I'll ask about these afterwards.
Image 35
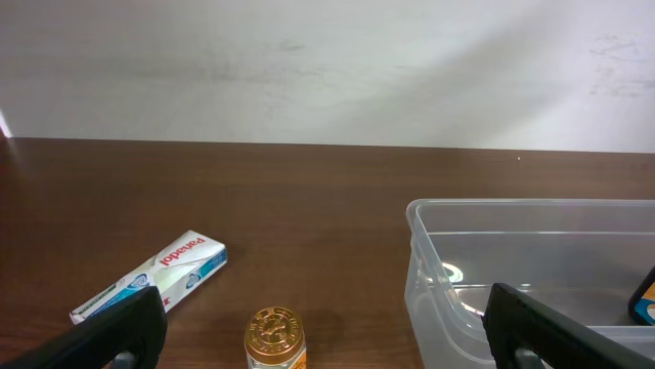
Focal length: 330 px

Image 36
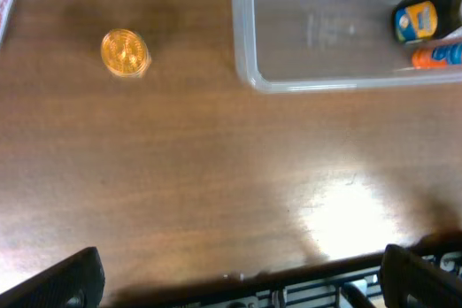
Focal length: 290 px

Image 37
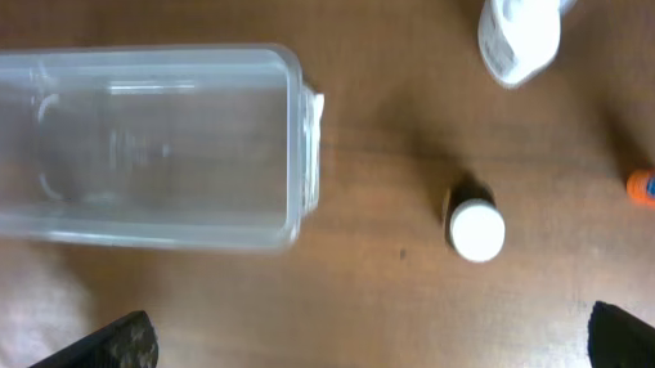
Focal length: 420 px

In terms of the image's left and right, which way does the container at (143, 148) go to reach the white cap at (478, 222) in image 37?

right

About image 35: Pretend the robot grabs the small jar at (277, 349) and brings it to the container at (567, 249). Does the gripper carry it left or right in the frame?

right

